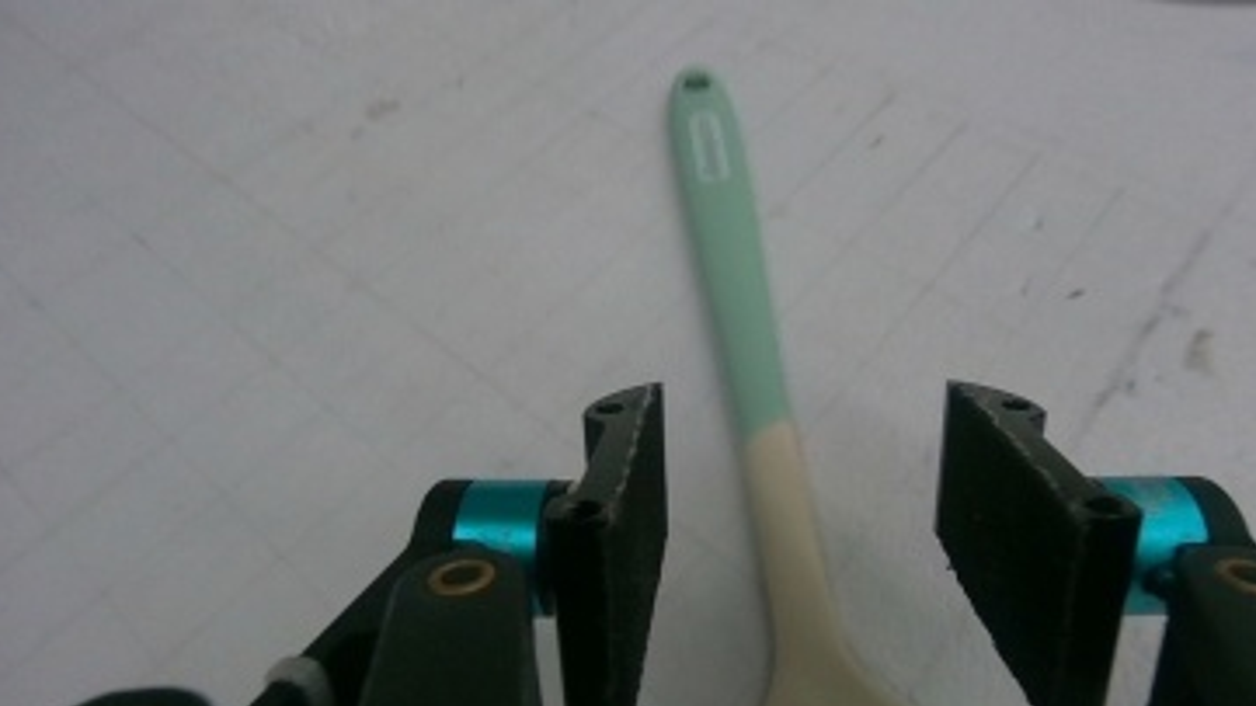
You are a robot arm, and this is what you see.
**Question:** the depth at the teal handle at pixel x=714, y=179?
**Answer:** around 173 mm

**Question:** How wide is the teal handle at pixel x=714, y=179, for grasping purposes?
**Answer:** around 13 mm

